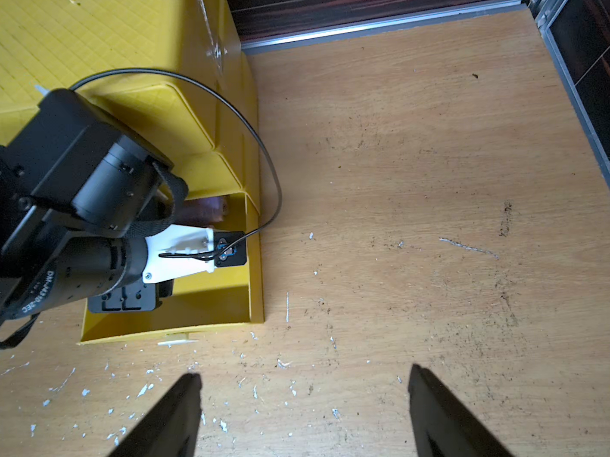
Seen from the camera, the spot at (135, 443) lies at a depth of 6.9 cm.
As for the spot at (458, 330) and the spot at (298, 106), the farther away is the spot at (298, 106).
distance from the spot at (485, 111) to the spot at (135, 443) is roughly 48.5 cm
